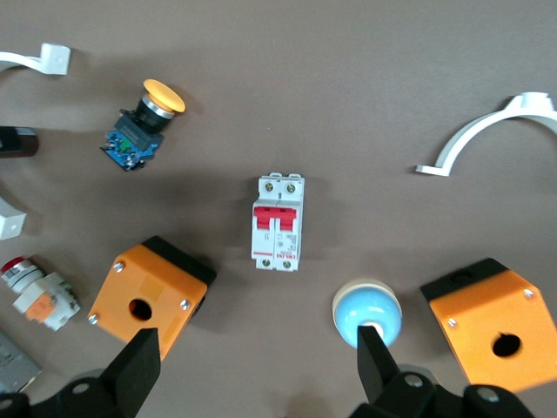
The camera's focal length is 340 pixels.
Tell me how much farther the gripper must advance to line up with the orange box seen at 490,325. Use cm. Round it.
8 cm or so.
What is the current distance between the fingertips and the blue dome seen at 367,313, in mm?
It's 155 mm.
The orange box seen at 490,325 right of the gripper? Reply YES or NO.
YES
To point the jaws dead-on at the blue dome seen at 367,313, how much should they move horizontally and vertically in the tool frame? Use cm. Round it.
Move 9 cm right and 4 cm down.
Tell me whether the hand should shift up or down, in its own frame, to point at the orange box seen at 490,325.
Move down.
